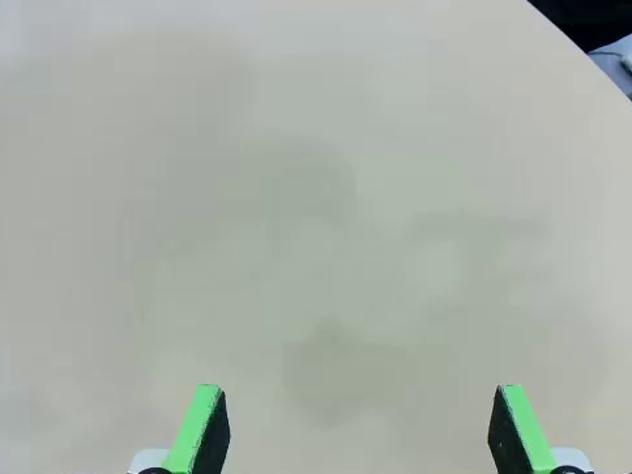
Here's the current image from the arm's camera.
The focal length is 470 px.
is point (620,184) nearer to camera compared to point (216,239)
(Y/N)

N

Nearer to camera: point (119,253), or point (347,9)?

Point (119,253)

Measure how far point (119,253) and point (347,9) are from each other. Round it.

9in

